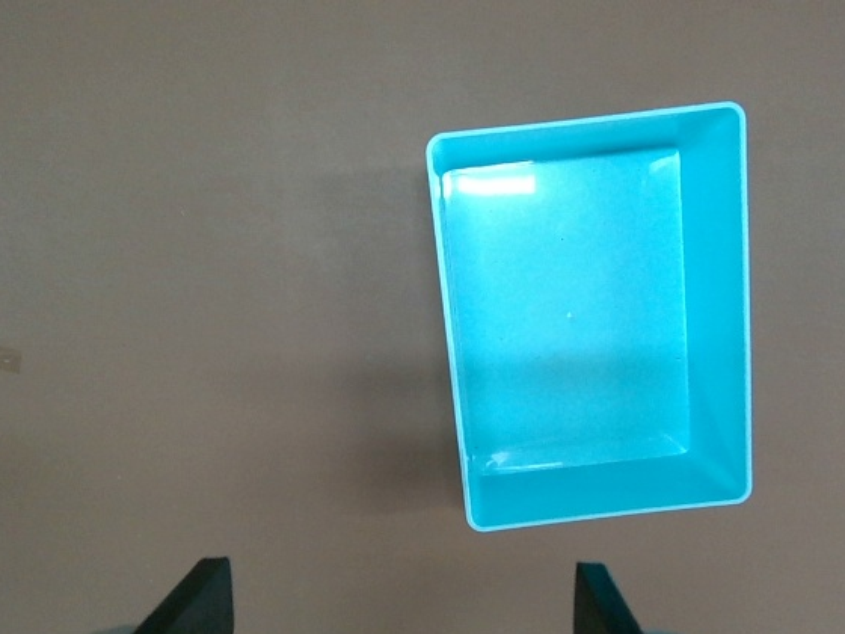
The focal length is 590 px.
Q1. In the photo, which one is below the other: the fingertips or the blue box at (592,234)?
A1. The fingertips.

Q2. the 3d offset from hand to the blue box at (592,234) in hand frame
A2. Right: 150 millimetres, up: 136 millimetres and forward: 397 millimetres.

